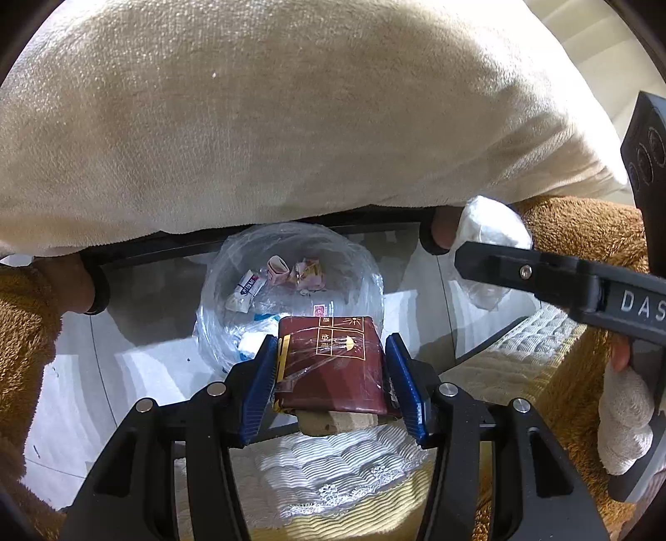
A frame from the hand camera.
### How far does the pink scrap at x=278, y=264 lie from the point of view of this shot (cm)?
41.9 cm

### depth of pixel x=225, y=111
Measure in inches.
2.9 in

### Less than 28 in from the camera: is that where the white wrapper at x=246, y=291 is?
yes

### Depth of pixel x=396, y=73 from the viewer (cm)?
7.3 cm

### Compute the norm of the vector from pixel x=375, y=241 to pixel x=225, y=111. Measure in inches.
19.1 in

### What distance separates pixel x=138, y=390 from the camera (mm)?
357 mm

